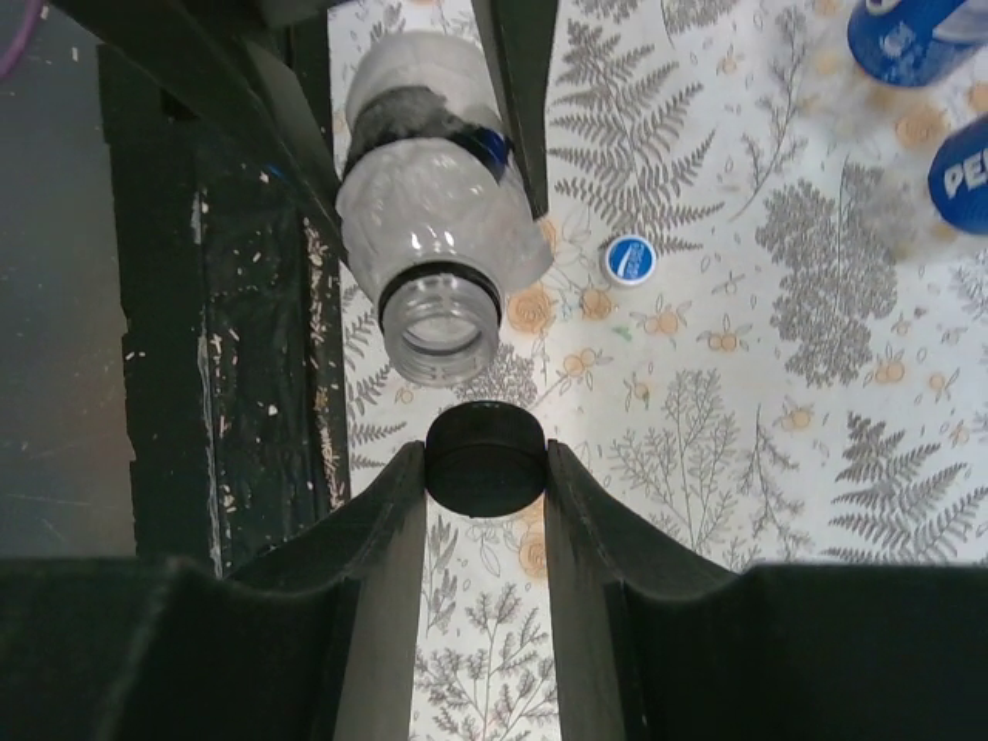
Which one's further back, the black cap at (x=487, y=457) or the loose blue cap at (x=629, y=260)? the loose blue cap
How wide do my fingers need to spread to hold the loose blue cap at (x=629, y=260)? 2.9 cm
